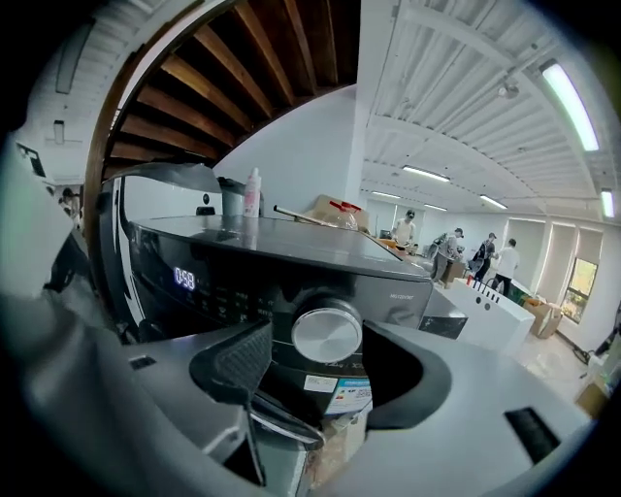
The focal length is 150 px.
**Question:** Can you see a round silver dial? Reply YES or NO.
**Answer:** YES

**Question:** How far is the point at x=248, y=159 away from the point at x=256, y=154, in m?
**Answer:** Taking depth into account, the point at x=248, y=159 and the point at x=256, y=154 are 0.11 m apart.

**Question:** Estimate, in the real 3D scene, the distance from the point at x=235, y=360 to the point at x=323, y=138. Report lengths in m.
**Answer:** The Euclidean distance from the point at x=235, y=360 to the point at x=323, y=138 measures 1.81 m.

